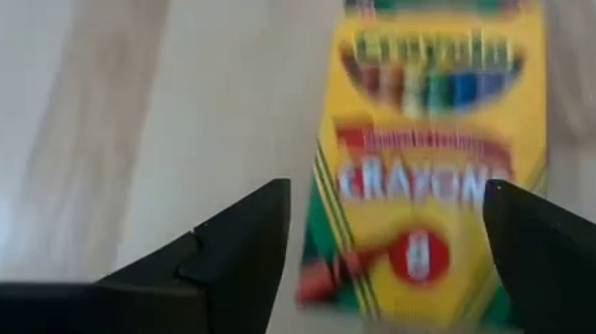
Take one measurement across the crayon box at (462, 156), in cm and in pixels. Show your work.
Actual span ≈ 6.1 cm
Opposite edges: (317, 137), (543, 167)
Span in the image = sqrt((543 - 317)^2 + (167 - 137)^2) = 228 px
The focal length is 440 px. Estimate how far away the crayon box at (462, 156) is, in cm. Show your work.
Depth = focal length * actual span / span in the image = 440 * 6.1 / 228 = 11.8 cm
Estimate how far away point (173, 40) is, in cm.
17.5
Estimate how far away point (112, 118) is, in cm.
16.8
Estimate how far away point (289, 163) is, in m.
0.15
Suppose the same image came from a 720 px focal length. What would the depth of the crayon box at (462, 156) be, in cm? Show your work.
Depth = focal length * actual span / span in the image = 720 * 6.1 / 228 = 19.3 cm
